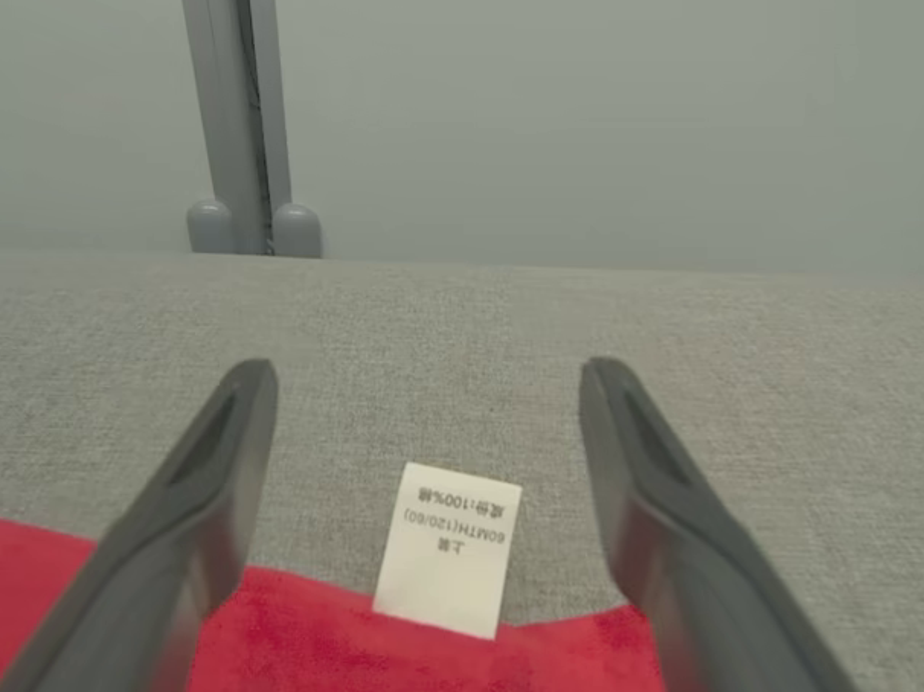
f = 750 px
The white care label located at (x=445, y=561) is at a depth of 15.2 cm.
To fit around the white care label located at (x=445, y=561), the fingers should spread 2.4 cm.
